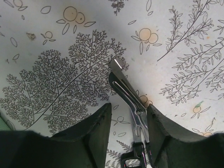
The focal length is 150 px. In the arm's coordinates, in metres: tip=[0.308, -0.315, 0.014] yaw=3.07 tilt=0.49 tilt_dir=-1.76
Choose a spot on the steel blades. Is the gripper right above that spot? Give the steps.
Steel blades: at (127, 92)
Going straight down, the gripper lands at: (128, 105)
Offset right in the image: about -0.002 m
Offset up in the image: about 0.015 m
Image right, in the arm's axes = (cos(yaw), sin(yaw)) = (cos(3.07), sin(3.07)) = (-0.997, 0.072)
Image up, in the arm's axes = (-sin(yaw), cos(yaw)) = (-0.072, -0.997)
Move = offset right * image right + offset up * image up = -0.002 * (-0.997, 0.072) + 0.015 * (-0.072, -0.997) = (0.001, -0.015) m
New position = tip + move = (0.308, -0.315) + (0.001, -0.015) = (0.309, -0.330) m
Distance to move = sqrt(0.001^2 + (-0.015)^2) = 0.015 m
Lined up (within 0.02 m)? 0.015 < 0.02, so yes
